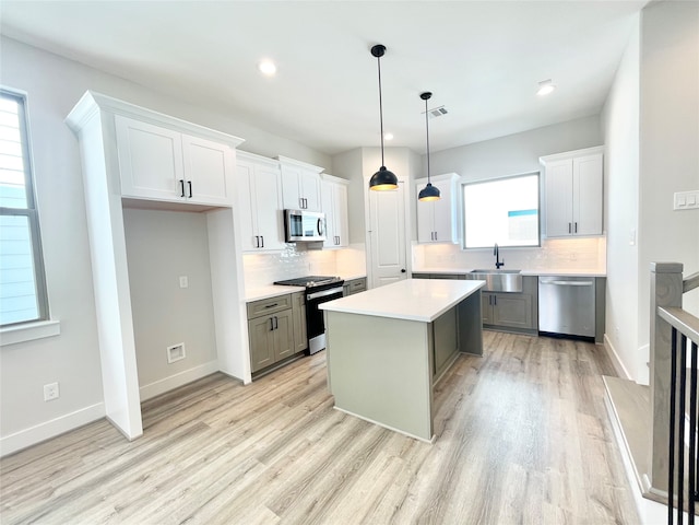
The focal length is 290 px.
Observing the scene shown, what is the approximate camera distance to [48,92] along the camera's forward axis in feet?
7.54

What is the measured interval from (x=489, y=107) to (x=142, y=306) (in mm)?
4499

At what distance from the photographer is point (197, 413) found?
2.57 metres

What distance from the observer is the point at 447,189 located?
15.9 feet

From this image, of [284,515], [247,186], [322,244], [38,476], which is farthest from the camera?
[322,244]

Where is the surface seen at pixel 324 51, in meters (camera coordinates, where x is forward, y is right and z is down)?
(2.44, -0.21, -1.76)

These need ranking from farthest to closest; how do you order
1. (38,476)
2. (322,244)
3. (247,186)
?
1. (322,244)
2. (247,186)
3. (38,476)

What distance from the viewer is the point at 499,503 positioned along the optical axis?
1.56 metres

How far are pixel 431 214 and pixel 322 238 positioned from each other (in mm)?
2000

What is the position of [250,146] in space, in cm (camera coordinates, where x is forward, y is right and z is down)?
(382, -130, -152)

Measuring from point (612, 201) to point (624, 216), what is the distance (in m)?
0.74

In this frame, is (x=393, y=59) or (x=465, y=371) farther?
(x=465, y=371)

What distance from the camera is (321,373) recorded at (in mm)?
3273

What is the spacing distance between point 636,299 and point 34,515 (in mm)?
4261

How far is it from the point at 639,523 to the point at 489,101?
12.4 ft

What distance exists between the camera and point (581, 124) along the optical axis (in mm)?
4062

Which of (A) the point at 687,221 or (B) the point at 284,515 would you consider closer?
(B) the point at 284,515

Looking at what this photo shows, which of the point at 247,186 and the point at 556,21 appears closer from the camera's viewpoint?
the point at 556,21

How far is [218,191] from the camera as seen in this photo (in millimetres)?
2879

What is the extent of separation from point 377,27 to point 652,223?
254 cm

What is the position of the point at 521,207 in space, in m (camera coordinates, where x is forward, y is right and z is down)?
(4.63, 2.73, -0.88)

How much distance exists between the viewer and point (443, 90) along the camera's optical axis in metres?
3.16

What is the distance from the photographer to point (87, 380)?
2.49 meters
